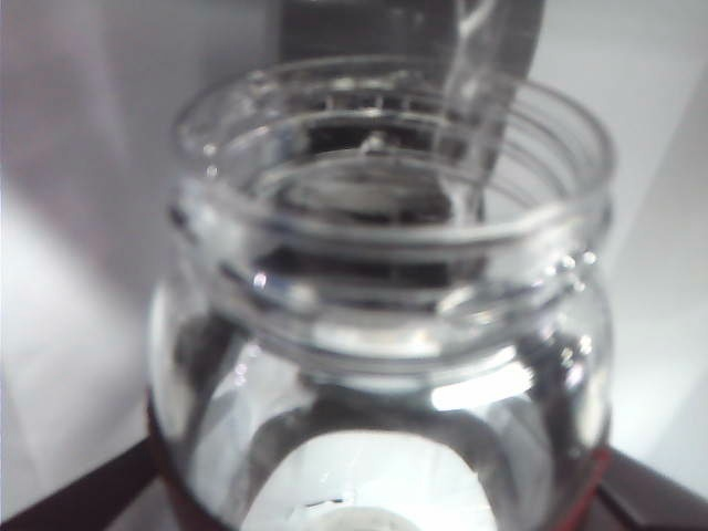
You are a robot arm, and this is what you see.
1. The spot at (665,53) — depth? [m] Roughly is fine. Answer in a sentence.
From the viewpoint of this photo, the spot at (665,53) is 0.14 metres away.
